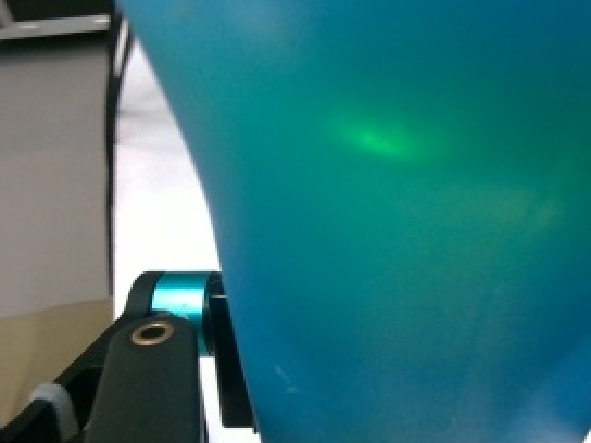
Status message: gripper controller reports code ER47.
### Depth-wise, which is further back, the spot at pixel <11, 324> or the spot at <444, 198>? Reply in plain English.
The spot at pixel <11, 324> is the farther one.

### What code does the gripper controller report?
ER47

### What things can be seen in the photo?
a blue-green object, black gripper parts, a white surface, a dark cable

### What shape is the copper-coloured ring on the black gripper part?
round

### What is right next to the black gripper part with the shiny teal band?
a large smooth blue object

